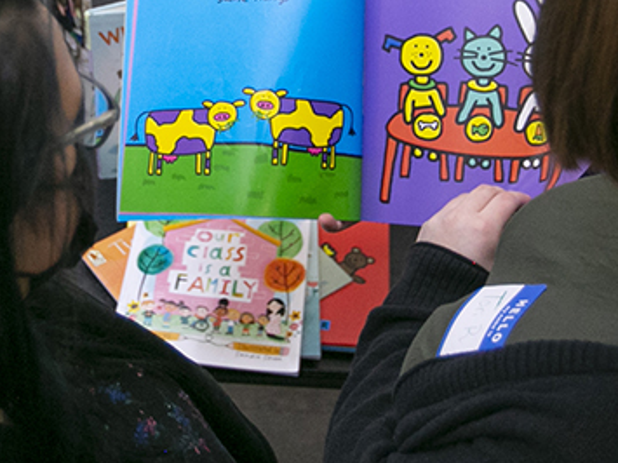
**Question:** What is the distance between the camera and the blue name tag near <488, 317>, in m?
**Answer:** About 1.114 m.

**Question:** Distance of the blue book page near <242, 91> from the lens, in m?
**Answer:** About 1.428 m.

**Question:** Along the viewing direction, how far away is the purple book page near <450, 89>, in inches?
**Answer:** About 56.6 in.

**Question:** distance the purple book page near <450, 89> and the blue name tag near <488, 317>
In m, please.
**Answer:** About 0.356 m.

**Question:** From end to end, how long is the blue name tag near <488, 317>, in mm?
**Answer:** About 87 mm.

